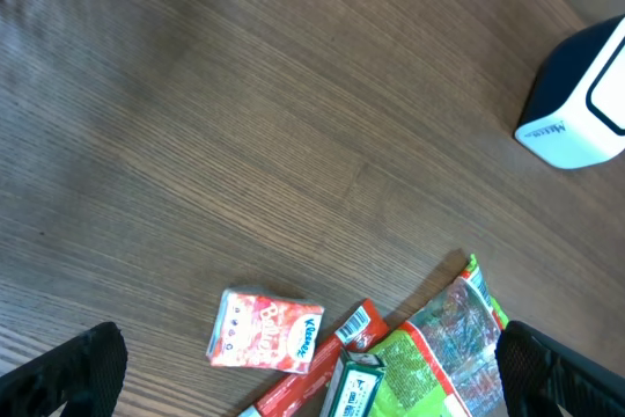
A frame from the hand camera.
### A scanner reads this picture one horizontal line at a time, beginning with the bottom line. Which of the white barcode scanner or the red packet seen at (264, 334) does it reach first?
the red packet

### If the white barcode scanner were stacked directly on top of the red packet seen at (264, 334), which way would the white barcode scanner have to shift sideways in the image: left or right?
left

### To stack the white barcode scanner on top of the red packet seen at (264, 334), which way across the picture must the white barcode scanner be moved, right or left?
left

